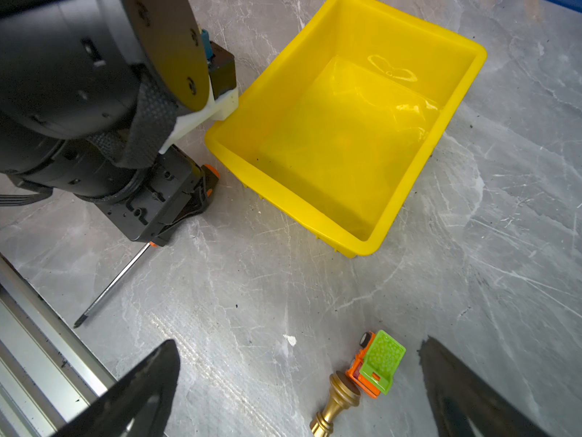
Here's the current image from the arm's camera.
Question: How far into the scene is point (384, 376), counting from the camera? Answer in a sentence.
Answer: The distance from the camera to point (384, 376) comes out to 20.8cm.

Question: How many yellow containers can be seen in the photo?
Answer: Just one

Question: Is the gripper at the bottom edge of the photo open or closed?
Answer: The gripper is open, with its two fingers spread apart.

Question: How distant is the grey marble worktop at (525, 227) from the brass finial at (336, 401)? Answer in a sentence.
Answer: The distance of the brass finial at (336, 401) from the grey marble worktop at (525, 227) is about 26.5cm.

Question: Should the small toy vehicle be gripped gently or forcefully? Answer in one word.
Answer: Gently

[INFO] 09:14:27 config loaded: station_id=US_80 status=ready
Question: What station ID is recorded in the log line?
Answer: The station ID recorded is US_80.

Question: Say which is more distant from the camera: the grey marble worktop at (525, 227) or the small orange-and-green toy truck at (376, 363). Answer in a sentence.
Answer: Between the grey marble worktop at (525, 227) and the small orange-and-green toy truck at (376, 363), the more distant from the lens is the grey marble worktop.

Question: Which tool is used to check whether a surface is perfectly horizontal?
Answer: A spirit level

